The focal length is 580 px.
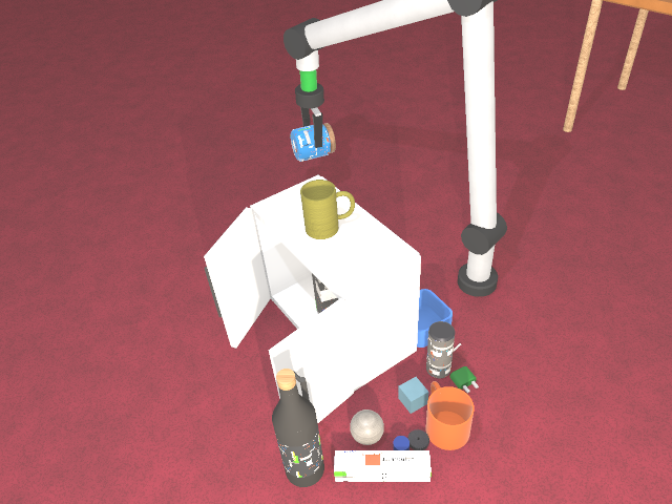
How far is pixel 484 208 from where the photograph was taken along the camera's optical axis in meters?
1.26

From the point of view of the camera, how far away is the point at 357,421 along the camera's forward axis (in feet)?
3.65

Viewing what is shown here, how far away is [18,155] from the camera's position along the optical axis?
204.9cm

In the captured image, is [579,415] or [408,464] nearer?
[408,464]

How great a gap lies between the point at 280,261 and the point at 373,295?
370 mm

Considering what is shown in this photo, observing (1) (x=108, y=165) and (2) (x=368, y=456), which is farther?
(1) (x=108, y=165)

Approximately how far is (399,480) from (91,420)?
0.66 metres

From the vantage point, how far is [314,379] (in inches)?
42.87

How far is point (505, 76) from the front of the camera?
225.0 cm

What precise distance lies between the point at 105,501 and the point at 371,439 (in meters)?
0.52

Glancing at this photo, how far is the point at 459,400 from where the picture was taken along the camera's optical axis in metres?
1.14

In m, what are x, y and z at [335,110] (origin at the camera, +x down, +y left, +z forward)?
(-0.523, 0.002, 2.138)

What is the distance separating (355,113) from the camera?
211.1 cm

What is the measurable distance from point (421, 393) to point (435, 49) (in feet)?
5.75

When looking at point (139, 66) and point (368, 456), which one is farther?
point (139, 66)

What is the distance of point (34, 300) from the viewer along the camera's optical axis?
1.50 meters

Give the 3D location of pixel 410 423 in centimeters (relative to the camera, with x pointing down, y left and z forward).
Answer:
(34.8, -15.0, 117.1)

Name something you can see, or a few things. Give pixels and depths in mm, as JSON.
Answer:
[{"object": "jar", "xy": [308, 145], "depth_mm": 1539}, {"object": "cube", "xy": [413, 395], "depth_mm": 1169}, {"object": "mug", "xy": [322, 210], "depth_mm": 1115}, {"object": "gear", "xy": [418, 440], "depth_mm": 1130}]
